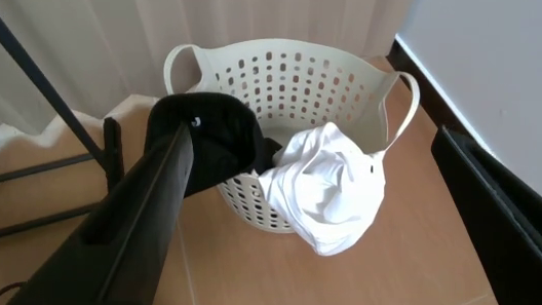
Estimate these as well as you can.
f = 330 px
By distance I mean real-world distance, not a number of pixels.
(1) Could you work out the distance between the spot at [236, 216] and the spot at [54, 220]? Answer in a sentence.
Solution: A straight line from the spot at [236, 216] to the spot at [54, 220] would be 45.0cm long.
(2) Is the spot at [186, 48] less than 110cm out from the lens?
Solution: yes
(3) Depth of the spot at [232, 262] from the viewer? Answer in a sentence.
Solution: The z-distance from the camera to the spot at [232, 262] is 81.2cm.
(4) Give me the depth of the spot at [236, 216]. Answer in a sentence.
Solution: The distance between the lens and the spot at [236, 216] is 87.5cm.
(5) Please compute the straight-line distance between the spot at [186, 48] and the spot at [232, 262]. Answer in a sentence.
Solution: In the real scene, the spot at [186, 48] and the spot at [232, 262] are separated by 49.8cm, point to point.
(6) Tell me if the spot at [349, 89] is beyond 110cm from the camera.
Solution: no
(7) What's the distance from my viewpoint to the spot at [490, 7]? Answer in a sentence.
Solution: The depth of the spot at [490, 7] is 75.3cm.
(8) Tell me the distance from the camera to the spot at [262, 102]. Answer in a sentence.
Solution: From the viewpoint of this photo, the spot at [262, 102] is 89.6cm away.
